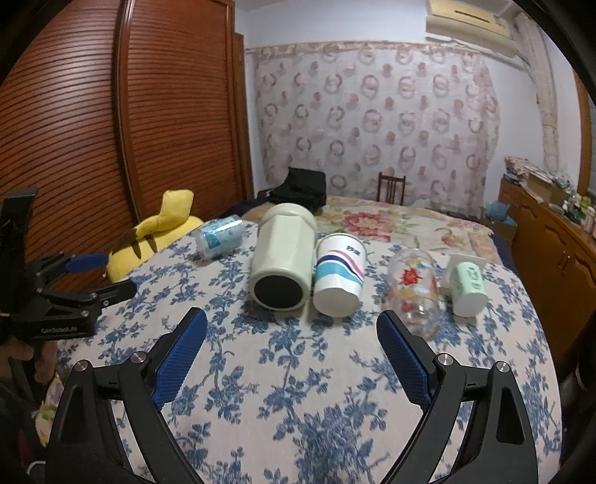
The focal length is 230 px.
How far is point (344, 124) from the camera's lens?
1771 millimetres

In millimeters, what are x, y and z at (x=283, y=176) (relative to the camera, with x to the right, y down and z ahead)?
(-85, -709, 2238)

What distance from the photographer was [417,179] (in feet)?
5.677

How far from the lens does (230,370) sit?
0.639 ft

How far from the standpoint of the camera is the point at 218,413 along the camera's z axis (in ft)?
0.502

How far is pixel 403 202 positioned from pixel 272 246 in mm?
1974

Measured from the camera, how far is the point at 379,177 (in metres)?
1.874

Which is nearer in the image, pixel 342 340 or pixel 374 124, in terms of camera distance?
pixel 342 340

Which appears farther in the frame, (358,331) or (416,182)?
(416,182)

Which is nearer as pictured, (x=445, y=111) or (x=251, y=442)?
(x=251, y=442)

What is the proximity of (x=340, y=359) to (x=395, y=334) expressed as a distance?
13.5 cm

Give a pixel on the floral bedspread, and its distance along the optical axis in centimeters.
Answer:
(335, 409), 15.6 centimeters

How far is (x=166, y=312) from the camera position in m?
0.261

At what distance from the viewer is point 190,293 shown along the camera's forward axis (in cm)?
29.7

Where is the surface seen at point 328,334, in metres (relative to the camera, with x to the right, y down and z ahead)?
(0.039, 0.094, 0.232)

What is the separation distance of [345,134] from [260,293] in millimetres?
1946

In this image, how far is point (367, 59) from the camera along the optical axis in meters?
1.386

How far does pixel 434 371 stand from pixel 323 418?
0.438 feet
